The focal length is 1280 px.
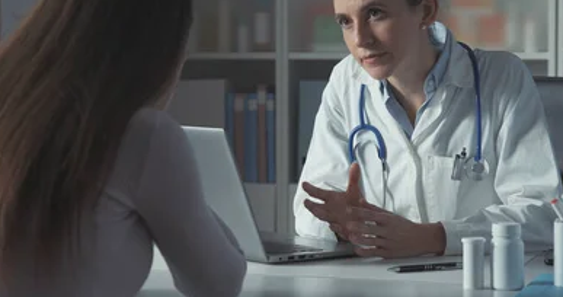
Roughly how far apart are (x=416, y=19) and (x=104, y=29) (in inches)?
49.0

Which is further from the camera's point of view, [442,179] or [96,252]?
[442,179]

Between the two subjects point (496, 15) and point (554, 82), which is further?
point (496, 15)

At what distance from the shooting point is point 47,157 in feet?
4.98

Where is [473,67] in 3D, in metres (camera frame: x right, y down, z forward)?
(0.40, -0.17, 2.68)

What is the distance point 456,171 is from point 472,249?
650mm

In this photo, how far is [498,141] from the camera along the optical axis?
2.62m

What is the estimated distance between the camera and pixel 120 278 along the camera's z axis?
5.31 feet

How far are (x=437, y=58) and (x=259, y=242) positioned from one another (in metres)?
0.71

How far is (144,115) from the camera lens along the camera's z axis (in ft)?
5.26

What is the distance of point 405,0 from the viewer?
2669mm

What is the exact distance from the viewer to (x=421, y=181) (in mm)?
2680

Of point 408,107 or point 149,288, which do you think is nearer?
point 149,288

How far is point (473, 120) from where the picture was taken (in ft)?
8.70

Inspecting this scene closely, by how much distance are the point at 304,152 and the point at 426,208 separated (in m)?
1.80

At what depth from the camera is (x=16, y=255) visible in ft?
5.06

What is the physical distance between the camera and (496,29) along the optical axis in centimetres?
431

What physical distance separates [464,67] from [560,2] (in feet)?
5.33

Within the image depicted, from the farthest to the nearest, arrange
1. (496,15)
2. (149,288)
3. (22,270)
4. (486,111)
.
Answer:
(496,15) > (486,111) > (149,288) > (22,270)

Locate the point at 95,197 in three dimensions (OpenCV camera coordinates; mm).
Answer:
(-227, 60, 1559)

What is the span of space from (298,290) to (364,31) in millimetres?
808

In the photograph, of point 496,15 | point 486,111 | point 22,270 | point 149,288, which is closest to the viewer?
point 22,270

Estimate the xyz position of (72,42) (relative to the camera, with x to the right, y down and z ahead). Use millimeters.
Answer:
(-254, -128, 1541)
